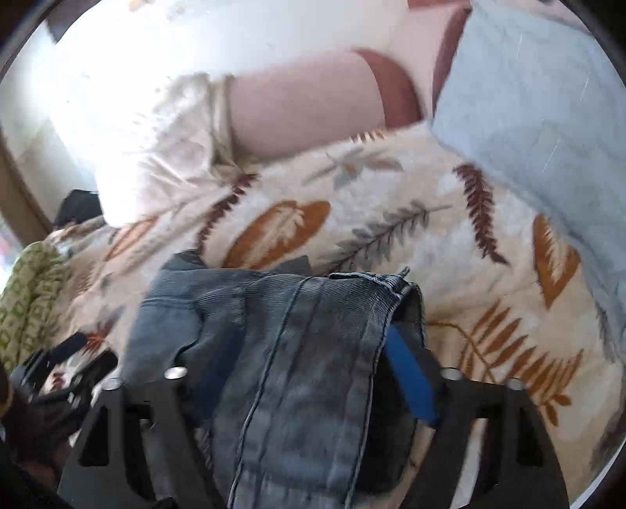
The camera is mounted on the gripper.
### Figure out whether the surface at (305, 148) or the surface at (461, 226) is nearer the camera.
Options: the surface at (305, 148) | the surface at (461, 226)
the surface at (461, 226)

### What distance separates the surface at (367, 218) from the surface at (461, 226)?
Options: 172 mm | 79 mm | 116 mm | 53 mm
116 mm

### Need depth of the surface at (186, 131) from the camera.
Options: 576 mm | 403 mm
403 mm

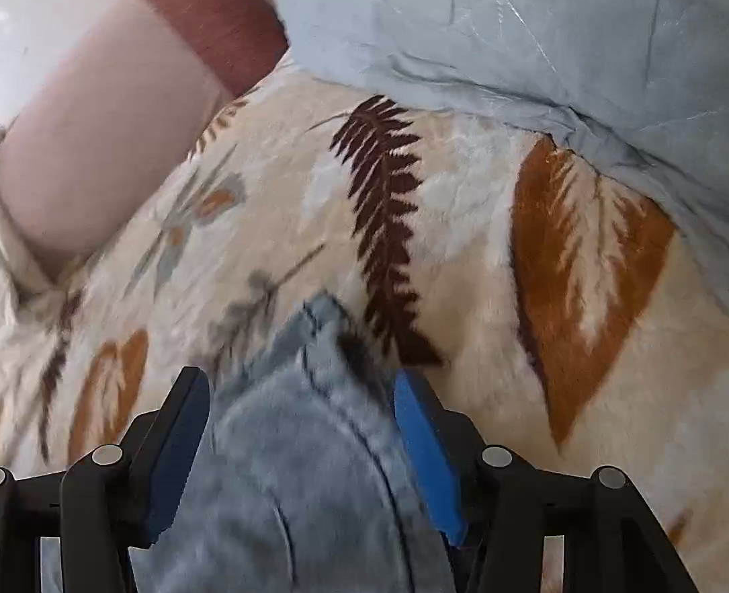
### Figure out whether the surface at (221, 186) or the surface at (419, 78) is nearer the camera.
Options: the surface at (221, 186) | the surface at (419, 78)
the surface at (419, 78)

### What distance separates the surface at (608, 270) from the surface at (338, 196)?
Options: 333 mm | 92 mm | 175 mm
175 mm

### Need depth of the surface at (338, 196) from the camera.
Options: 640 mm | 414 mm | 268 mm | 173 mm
268 mm

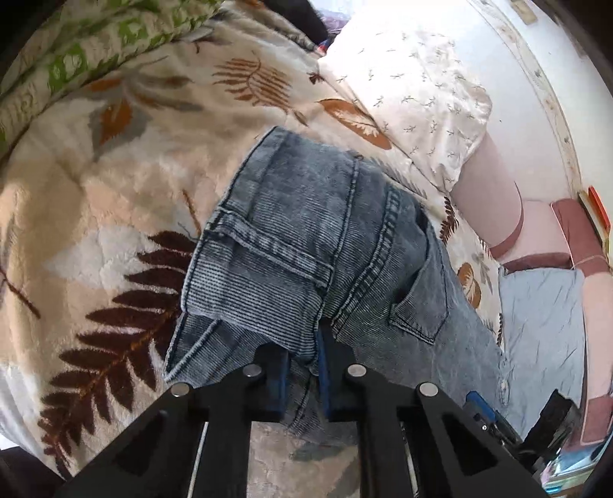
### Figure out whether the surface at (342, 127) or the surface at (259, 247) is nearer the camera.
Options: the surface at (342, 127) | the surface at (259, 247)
the surface at (259, 247)

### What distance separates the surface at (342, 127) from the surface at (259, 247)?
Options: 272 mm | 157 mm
272 mm

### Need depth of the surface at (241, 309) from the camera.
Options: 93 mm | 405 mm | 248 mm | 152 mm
93 mm

